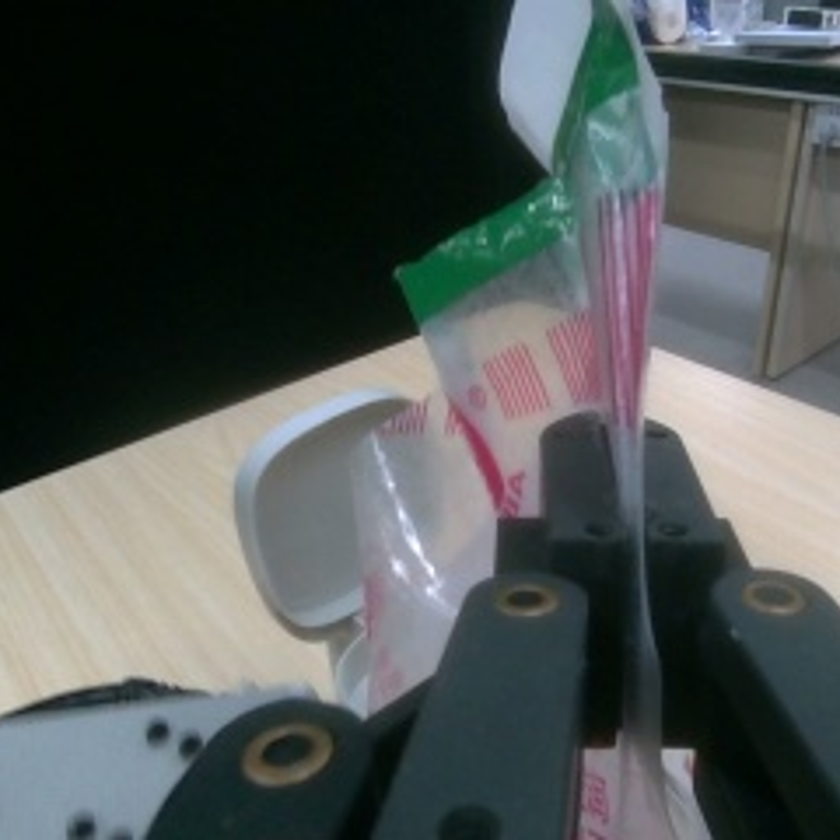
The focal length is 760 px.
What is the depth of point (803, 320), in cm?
196.6
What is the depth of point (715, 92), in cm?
177.7
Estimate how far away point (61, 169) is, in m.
0.701
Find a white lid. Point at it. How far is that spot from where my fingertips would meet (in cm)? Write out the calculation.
Where the fingertips would meet: at (590, 464), depth: about 11.2 cm
White lid: at (292, 484), depth: about 23.5 cm
Forward = object depth - fingertip depth = 23.5 - 11.2 = 12.3 cm
Right of the fingertips: about -8.3 cm
Down from the fingertips: about 1.3 cm
Straight-line distance = sqrt(forward^2 + right^2 + down^2) = sqrt(12.3^2 + (-8.3)^2 + 1.3^2) = 14.9 cm
